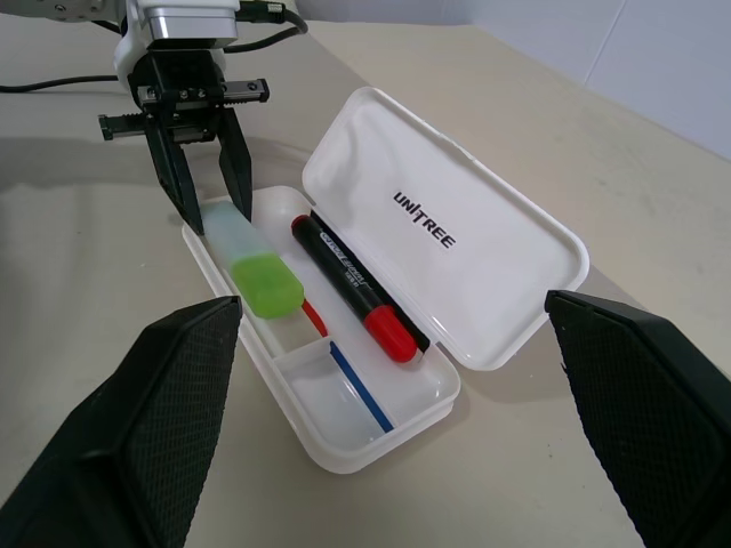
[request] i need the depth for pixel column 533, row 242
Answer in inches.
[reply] 9.0 inches.
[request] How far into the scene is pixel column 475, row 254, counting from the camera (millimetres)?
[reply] 249 millimetres.
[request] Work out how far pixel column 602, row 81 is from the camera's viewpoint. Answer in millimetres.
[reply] 662 millimetres.
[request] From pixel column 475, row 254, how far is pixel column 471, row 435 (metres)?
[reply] 0.096 metres.
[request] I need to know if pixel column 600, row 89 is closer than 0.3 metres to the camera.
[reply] No.
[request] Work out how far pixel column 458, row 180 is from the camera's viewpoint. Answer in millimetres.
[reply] 261 millimetres.
